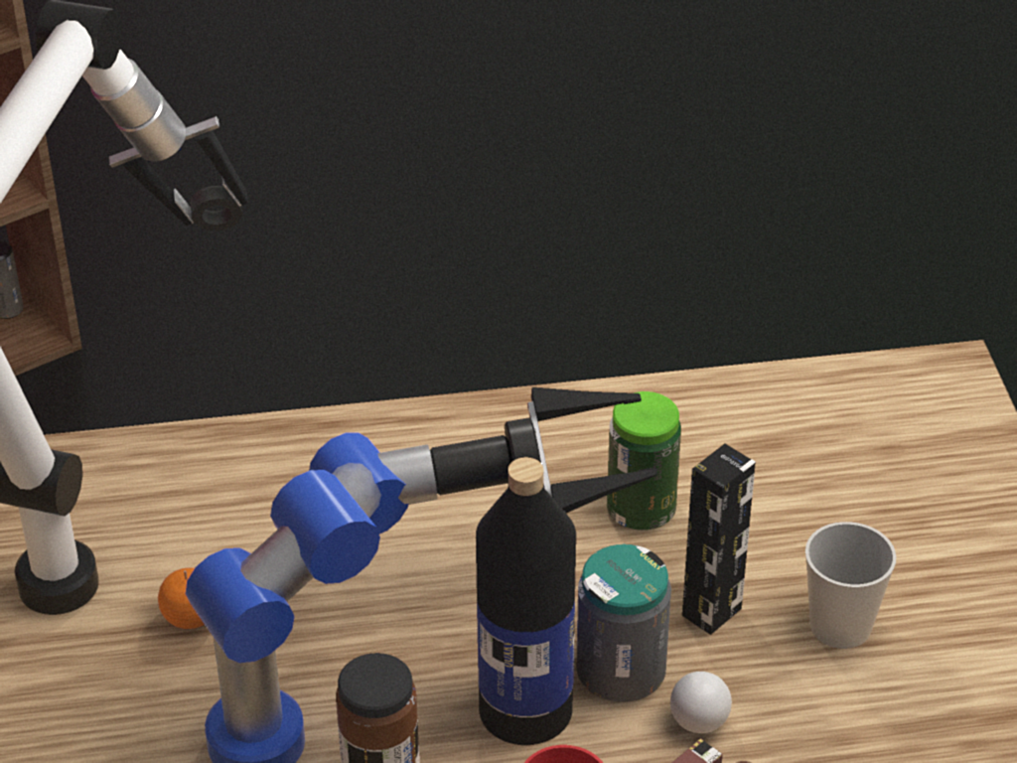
**Question:** What's the camera's distance to the spot at pixel (x=605, y=461)?
(1) 1.31 m
(2) 0.72 m
(3) 2.38 m
**Answer:** 3

**Question:** The box @ (x=717, y=537): more than 5 m from the lens or not?
(1) Yes
(2) No
**Answer:** 2

**Question:** How far is it from the ball @ (x=700, y=701) over to the jar @ (x=623, y=623)?
(1) 0.05 m
(2) 0.10 m
**Answer:** 2

**Question:** I'd like the distance from the camera to the ball @ (x=700, y=701).
(1) 1.39 m
(2) 3.08 m
(3) 2.07 m
(4) 0.94 m
**Answer:** 3

**Question:** Which has the larger depth value, the spot at pixel (x=369, y=594) or the spot at pixel (x=821, y=320)?
(1) the spot at pixel (x=821, y=320)
(2) the spot at pixel (x=369, y=594)
**Answer:** 1

**Question:** How far from the camera would you say the jar @ (x=623, y=623) is?
(1) 0.59 m
(2) 0.90 m
(3) 2.06 m
(4) 1.36 m
**Answer:** 3

**Question:** How far into the scene is the spot at pixel (x=306, y=590), counting from the camera?
(1) 2.25 m
(2) 1.26 m
**Answer:** 1

